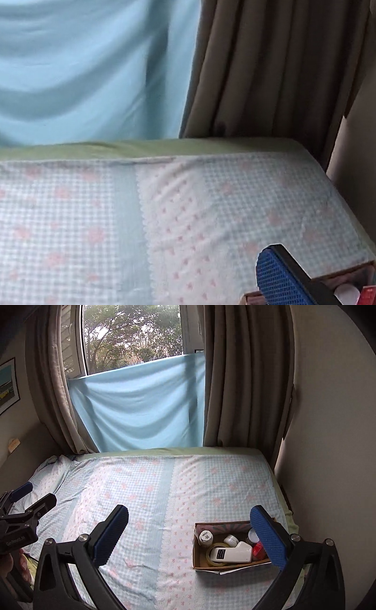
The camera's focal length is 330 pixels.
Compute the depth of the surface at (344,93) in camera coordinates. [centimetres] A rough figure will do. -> 102 cm
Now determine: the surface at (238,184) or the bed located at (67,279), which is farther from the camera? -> the surface at (238,184)
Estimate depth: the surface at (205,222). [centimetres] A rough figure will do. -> 78 cm
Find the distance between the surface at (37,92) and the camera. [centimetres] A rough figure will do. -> 105 cm
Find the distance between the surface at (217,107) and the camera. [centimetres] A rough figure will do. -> 106 cm
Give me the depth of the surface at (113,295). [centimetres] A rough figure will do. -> 60 cm
